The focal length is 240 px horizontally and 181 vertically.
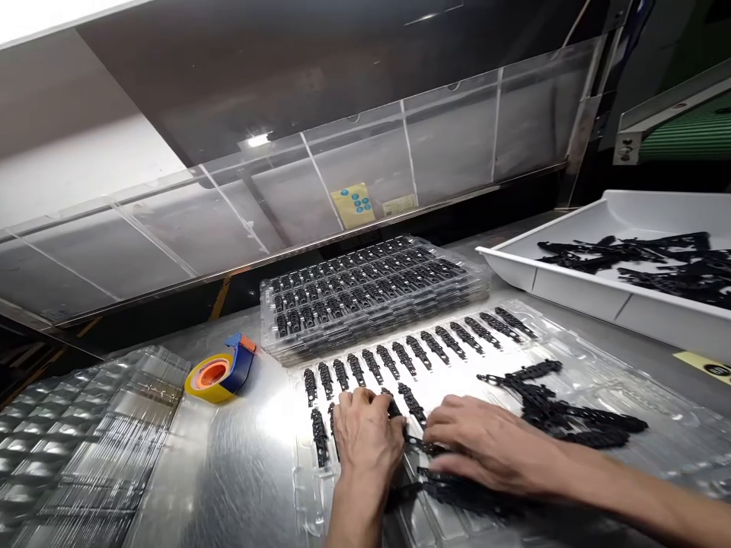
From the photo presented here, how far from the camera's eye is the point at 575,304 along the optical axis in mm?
471

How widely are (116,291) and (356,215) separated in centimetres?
69.8

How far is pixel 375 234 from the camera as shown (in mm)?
1049

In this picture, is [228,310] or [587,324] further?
[228,310]

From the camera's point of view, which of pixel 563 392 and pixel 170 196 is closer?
pixel 563 392

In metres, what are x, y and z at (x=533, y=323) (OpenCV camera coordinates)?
(0.289, 0.115, 0.468)

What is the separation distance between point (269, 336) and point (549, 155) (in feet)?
3.05

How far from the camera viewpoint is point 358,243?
3.389 feet

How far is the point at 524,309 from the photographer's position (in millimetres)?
495

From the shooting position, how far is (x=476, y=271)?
523mm

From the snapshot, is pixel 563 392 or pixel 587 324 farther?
pixel 587 324

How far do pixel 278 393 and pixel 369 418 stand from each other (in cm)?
22.4

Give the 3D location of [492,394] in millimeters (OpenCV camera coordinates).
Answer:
(179, 231, 373)

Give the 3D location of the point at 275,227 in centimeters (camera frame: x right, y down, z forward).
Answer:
(-22.7, -15.7, 57.8)

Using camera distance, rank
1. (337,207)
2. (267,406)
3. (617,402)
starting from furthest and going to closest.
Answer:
1. (337,207)
2. (267,406)
3. (617,402)

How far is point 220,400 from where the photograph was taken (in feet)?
1.44

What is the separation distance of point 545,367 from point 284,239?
61.4cm

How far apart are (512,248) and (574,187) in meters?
0.39

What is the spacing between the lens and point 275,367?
1.574 ft

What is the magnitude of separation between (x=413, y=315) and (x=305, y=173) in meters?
0.48

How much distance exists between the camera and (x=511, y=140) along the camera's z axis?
0.64m

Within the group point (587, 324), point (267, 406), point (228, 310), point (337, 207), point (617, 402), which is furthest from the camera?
point (228, 310)

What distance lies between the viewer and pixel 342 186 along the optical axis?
56.4 cm
